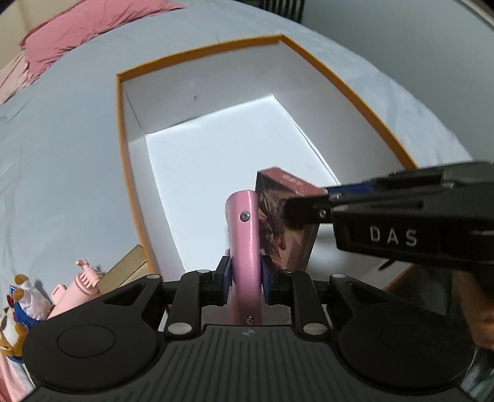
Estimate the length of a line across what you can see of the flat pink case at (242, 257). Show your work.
True size: about 1.7 cm
Edges: (231, 258), (260, 257)
Size in the image = sqrt((260 - 231)^2 + (258 - 257)^2) = 29 px
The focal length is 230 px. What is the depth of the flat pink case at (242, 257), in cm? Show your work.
Depth = focal length * true size / size in the image = 230 * 1.7 / 29 = 13.5 cm
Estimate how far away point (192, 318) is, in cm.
6.4
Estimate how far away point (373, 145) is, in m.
0.196
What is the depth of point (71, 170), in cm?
27.6
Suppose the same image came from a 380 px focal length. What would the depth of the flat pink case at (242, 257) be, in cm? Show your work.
Depth = focal length * true size / size in the image = 380 * 1.7 / 29 = 22.3 cm
